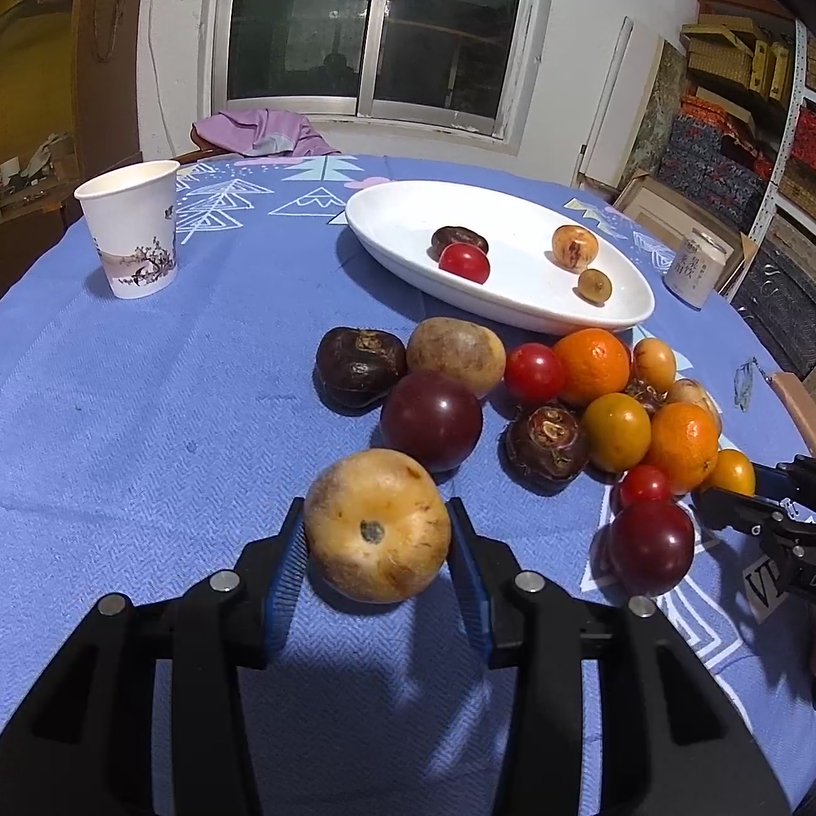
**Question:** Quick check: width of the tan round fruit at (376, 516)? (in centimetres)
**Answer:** 4.0 cm

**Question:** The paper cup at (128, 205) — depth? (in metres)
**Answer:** 0.169 m

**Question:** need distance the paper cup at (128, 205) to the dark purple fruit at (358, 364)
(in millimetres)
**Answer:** 172 mm

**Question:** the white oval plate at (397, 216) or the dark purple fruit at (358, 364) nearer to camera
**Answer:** the dark purple fruit

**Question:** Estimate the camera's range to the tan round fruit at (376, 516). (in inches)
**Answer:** 3.9 in

